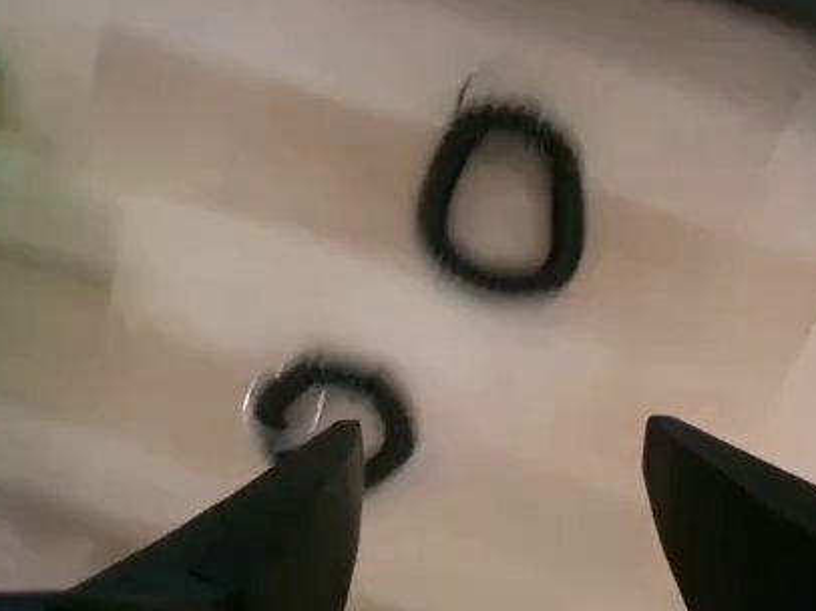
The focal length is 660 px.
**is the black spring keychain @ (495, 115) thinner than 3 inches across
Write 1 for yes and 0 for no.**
1

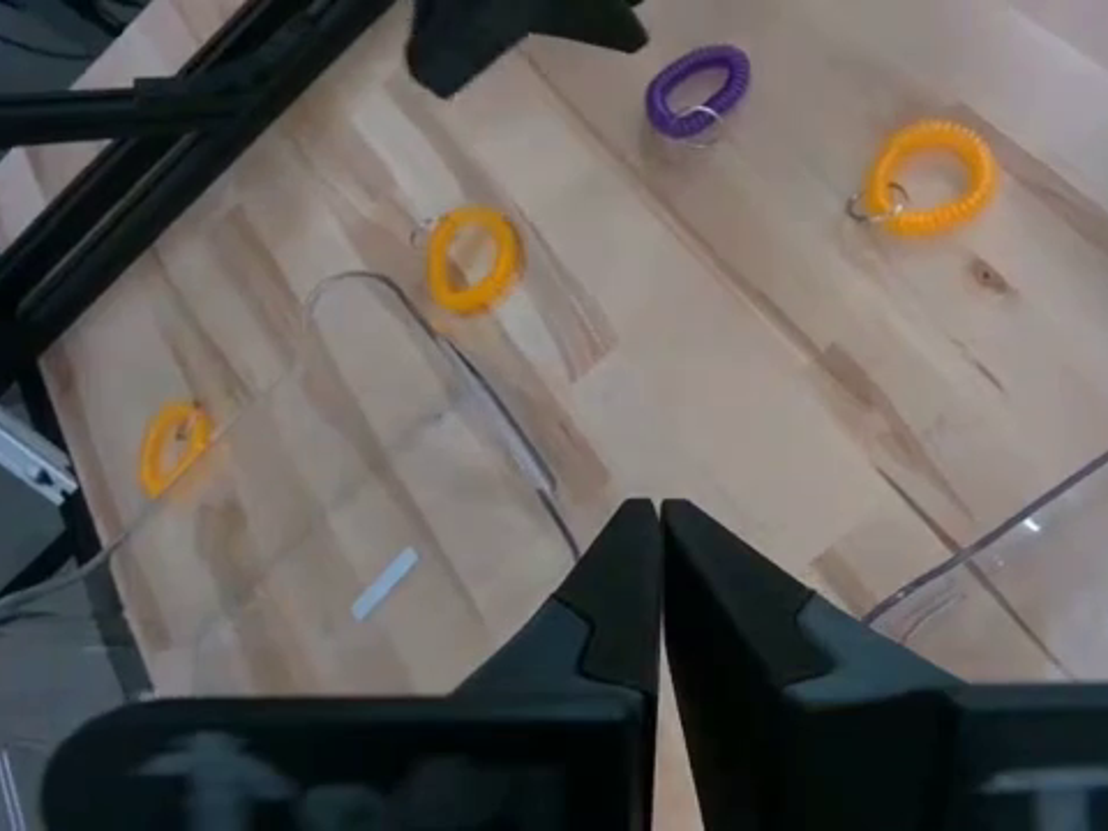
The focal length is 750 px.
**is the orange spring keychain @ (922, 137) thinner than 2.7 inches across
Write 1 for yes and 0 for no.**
1

